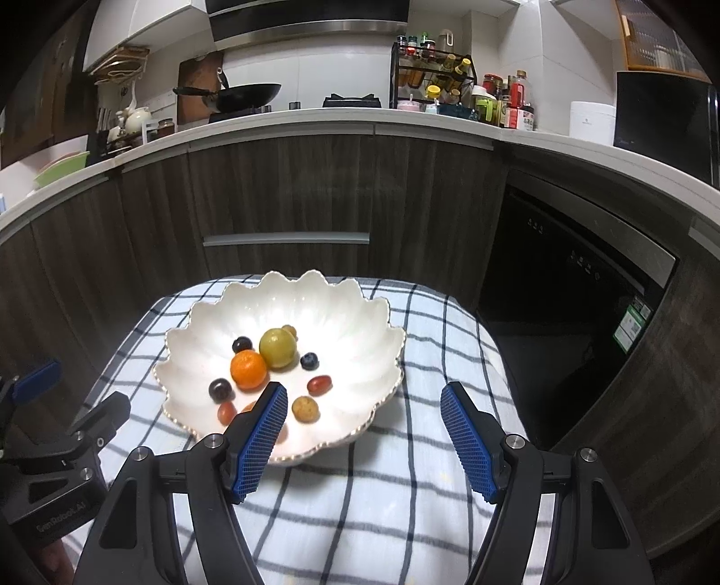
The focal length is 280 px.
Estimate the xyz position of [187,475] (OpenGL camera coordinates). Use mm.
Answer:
(-48, -45, -54)

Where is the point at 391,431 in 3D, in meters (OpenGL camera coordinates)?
(0.028, -0.125, -0.266)

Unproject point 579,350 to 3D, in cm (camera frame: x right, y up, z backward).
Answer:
(41.6, -7.8, -41.2)

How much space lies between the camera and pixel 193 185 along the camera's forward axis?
2.314ft

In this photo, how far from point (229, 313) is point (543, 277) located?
2.094ft

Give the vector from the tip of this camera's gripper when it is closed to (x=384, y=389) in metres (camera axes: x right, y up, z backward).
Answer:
(0.018, -0.038, -0.126)

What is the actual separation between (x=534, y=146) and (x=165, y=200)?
1.110m

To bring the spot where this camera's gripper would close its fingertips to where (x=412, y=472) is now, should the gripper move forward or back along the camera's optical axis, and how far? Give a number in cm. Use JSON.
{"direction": "forward", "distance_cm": 9.7}

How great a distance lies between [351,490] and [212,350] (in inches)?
9.69

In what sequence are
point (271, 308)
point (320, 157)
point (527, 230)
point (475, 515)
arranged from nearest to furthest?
point (475, 515), point (271, 308), point (527, 230), point (320, 157)

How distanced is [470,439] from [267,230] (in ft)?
2.850

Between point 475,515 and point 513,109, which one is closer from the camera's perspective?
point 475,515

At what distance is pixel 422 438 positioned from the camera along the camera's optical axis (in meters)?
0.256

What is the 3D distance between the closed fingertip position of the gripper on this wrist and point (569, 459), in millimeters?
95

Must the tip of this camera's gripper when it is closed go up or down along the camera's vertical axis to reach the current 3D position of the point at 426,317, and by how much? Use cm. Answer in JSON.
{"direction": "up", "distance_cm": 2.5}

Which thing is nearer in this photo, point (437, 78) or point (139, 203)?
point (139, 203)

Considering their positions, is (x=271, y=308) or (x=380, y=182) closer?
(x=271, y=308)

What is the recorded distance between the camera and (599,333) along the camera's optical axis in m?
0.356

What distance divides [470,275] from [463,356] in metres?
0.645

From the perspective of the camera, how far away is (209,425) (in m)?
0.238

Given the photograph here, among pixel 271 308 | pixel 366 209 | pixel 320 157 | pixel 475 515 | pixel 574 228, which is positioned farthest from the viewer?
pixel 366 209

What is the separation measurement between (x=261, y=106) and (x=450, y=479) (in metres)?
1.208

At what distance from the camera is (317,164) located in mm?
701

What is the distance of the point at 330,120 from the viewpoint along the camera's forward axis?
60.7cm

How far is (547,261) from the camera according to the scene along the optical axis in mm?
520

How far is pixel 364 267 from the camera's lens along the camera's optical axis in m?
0.905

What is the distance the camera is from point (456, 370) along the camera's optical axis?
33.2 cm
